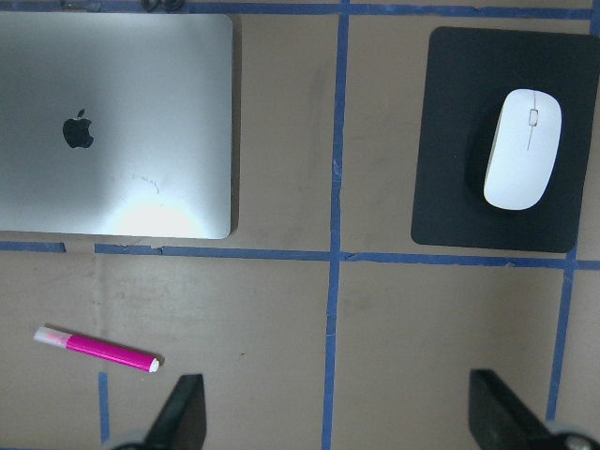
Prompt: how much further forward from the fingertips to the mouse
Response: Approx. 251 millimetres.

Prompt: What planar nudge makes the fingers point straight at the mouse?
Response: Shift 197 millimetres to the right and 131 millimetres up.

